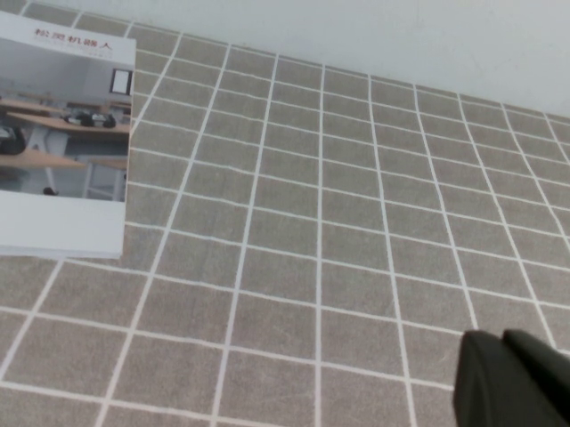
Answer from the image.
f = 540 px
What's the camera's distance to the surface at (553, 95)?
roughly 579 mm

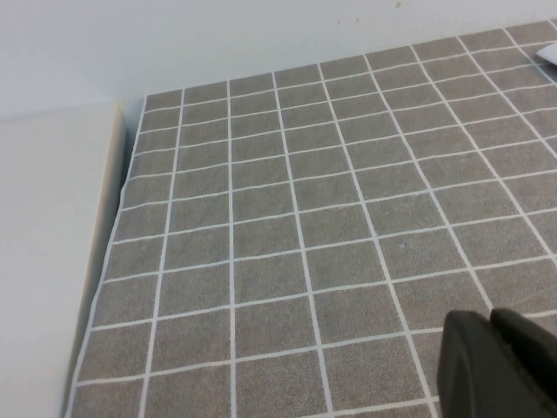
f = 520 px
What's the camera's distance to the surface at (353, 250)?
roughly 361 mm

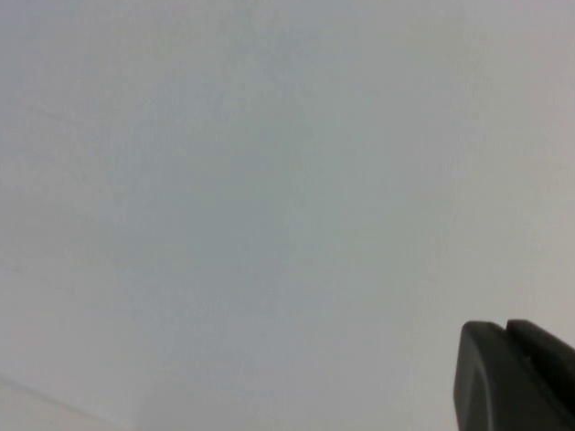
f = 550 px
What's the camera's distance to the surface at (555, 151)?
roughly 482 mm

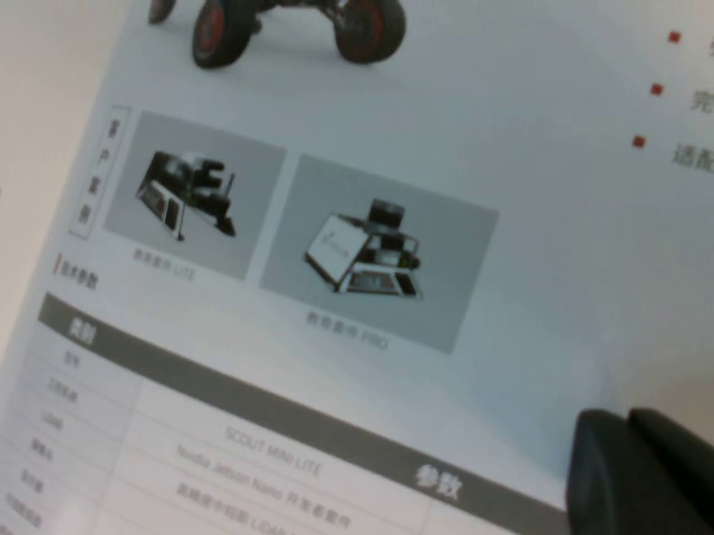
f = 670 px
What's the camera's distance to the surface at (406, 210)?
roughly 139 mm

